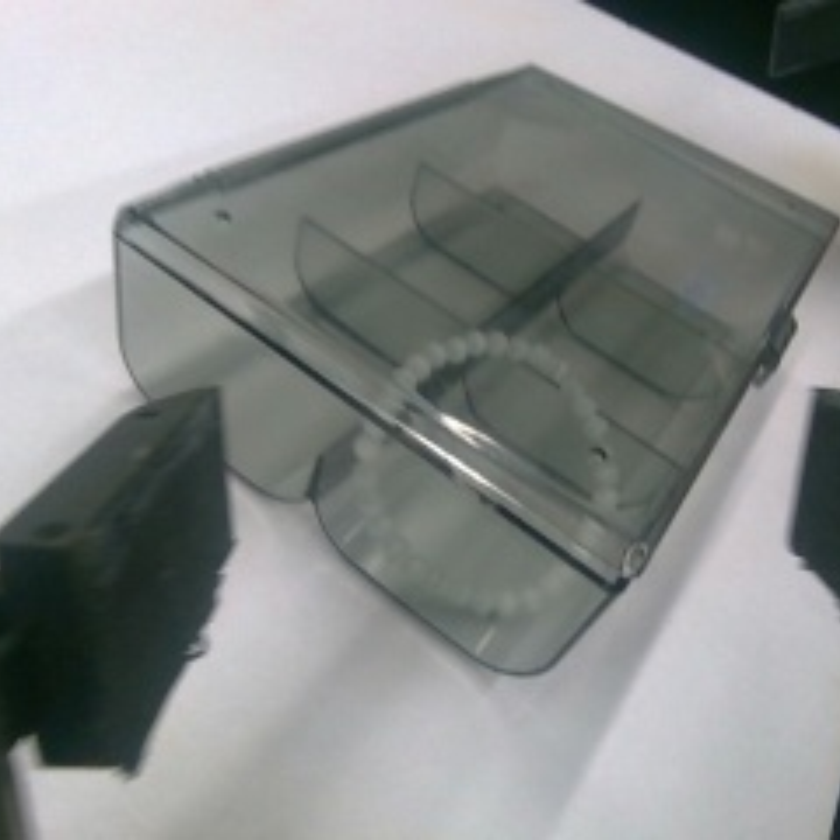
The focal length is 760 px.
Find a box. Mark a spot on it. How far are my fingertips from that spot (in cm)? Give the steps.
Where the fingertips would meet: pixel (501, 433), depth ~ 11.2 cm
Box: pixel (474, 288), depth ~ 25.2 cm
Ahead = object depth - fingertip depth = 25.2 - 11.2 = 14.0 cm
Right of the fingertips ~ 0.3 cm
Down from the fingertips ~ -4.6 cm
Straight-line distance = sqrt(ahead**2 + right**2 + down**2) = sqrt(14.0**2 + 0.3**2 + (-4.6)**2) = 14.7 cm
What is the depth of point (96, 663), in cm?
6.4
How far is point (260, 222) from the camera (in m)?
0.193
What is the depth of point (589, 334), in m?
0.252
